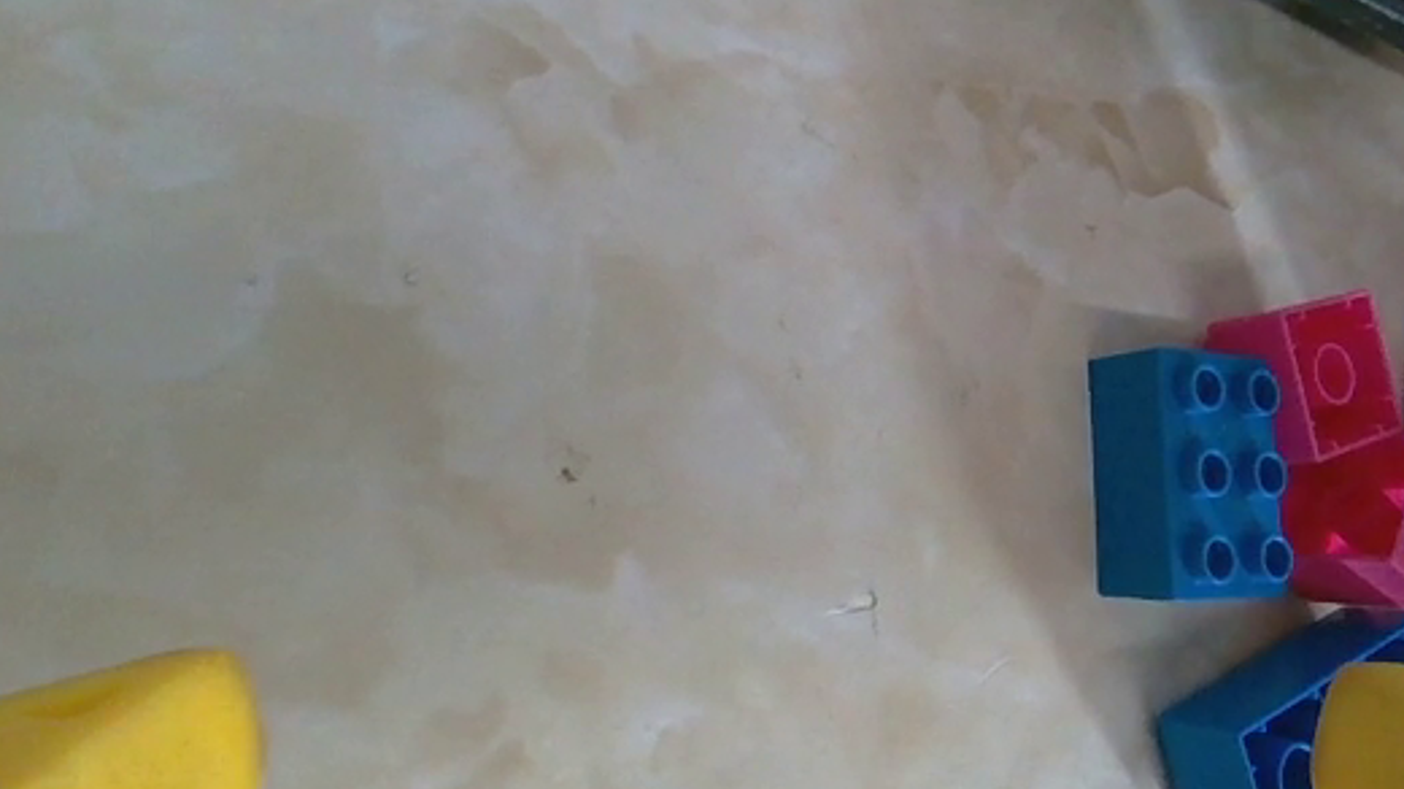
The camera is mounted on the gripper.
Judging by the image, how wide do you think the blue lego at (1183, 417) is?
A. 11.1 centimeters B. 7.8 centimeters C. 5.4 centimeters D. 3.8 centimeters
D
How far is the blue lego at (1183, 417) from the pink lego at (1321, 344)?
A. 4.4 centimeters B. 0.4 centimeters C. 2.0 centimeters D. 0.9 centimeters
A
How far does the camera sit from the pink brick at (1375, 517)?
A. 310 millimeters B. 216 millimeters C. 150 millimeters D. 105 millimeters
B
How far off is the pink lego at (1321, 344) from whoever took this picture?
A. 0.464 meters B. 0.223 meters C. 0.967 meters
B
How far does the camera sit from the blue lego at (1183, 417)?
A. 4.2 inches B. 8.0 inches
B
